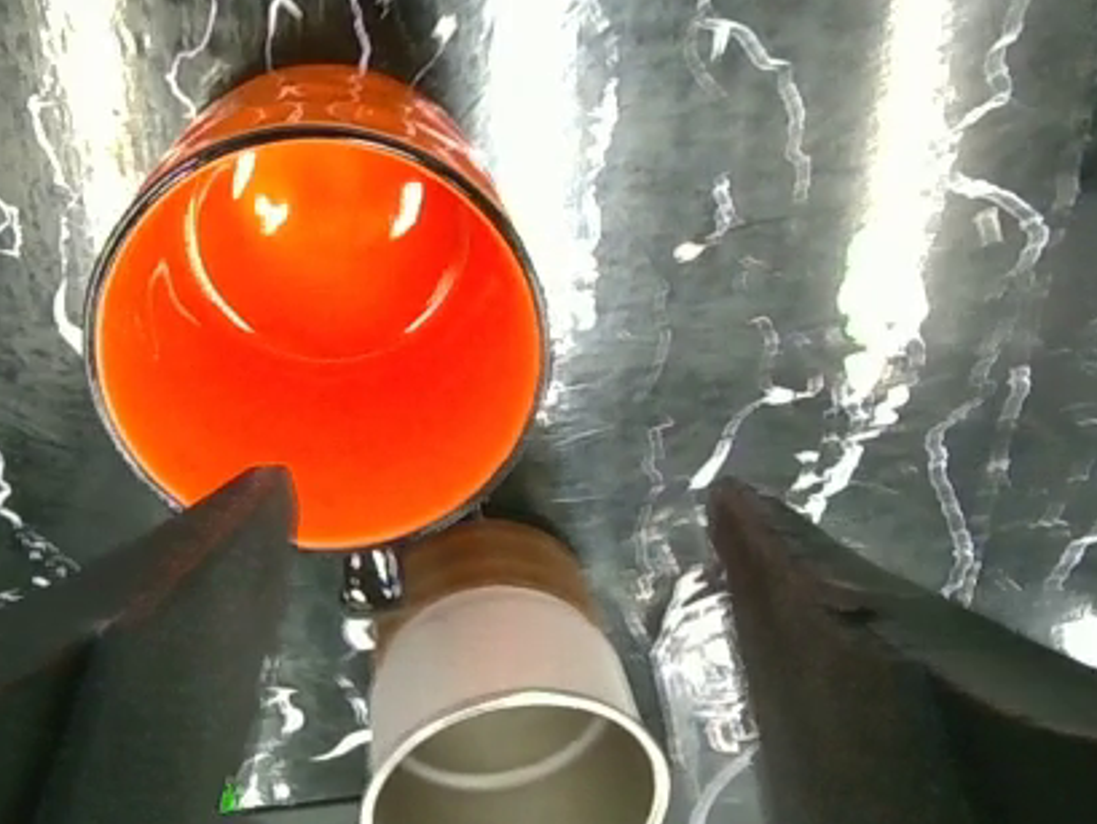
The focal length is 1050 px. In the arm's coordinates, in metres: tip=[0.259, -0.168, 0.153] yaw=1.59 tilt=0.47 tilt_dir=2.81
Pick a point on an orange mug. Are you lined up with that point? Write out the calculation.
Orange mug: pixel (320, 342)
Where the gripper would land: (421, 229)
Error right in the picture ≈ -0.027 m
Error up in the picture ≈ -0.029 m
Picture right, in the arm's axes = (cos(yaw), sin(yaw)) = (cos(1.59), sin(1.59)) = (-0.019, 1.000)
Picture up, in the arm's axes = (-sin(yaw), cos(yaw)) = (-1.000, -0.019)
Move = error right * picture right + error up * picture up = -0.027 * (-0.019, 1.000) + (-0.029) * (-1.000, -0.019) = (0.030, -0.026) m
New position = tip + move = (0.259, -0.168) + (0.030, -0.026) = (0.289, -0.194) m
Length of the move = sqrt(0.030^2 + (-0.026)^2) = 0.040 m
Lined up (within 0.02 m)? 0.040 >= 0.02, so no
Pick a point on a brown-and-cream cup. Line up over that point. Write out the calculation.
Brown-and-cream cup: pixel (513, 744)
Where the gripper would land: (421, 229)
Error right in the picture ≈ 0.023 m
Error up in the picture ≈ -0.159 m
Picture right, in the arm's axes = (cos(yaw), sin(yaw)) = (cos(1.59), sin(1.59)) = (-0.019, 1.000)
Picture up, in the arm's axes = (-sin(yaw), cos(yaw)) = (-1.000, -0.019)
Move = error right * picture right + error up * picture up = 0.023 * (-0.019, 1.000) + (-0.159) * (-1.000, -0.019) = (0.159, 0.026) m
New position = tip + move = (0.259, -0.168) + (0.159, 0.026) = (0.418, -0.142) m
Length of the move = sqrt(0.159^2 + 0.026^2) = 0.161 m
Already lined up (within 0.02 m)? 0.161 >= 0.02, so no
